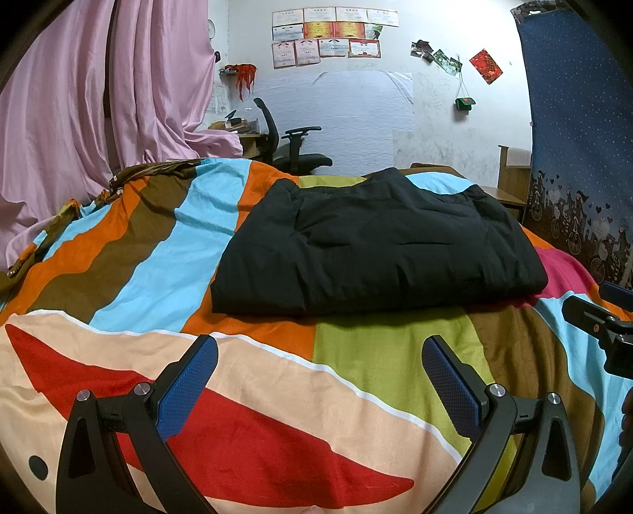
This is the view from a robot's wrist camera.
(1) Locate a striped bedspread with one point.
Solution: (x=158, y=253)
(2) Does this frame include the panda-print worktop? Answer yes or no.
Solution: No
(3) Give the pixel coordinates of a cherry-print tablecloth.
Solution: Cherry-print tablecloth not visible
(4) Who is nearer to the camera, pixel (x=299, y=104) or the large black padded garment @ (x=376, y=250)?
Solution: The large black padded garment @ (x=376, y=250)
